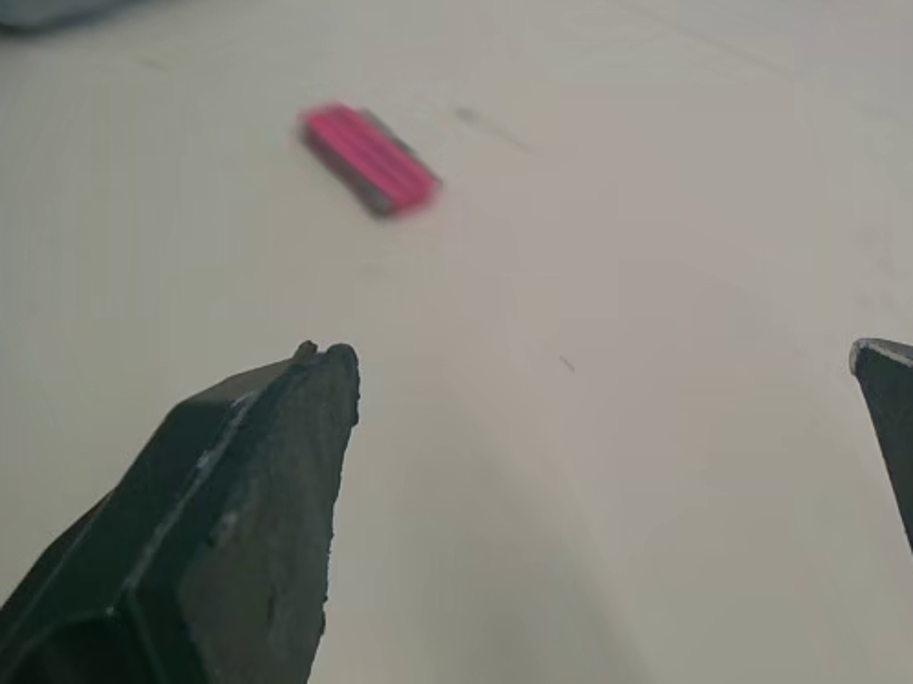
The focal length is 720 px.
The case: how wide?
21 millimeters
How far does the camera sit from the case?
1. 212 millimeters
2. 392 millimeters
3. 724 millimeters
4. 115 millimeters
1
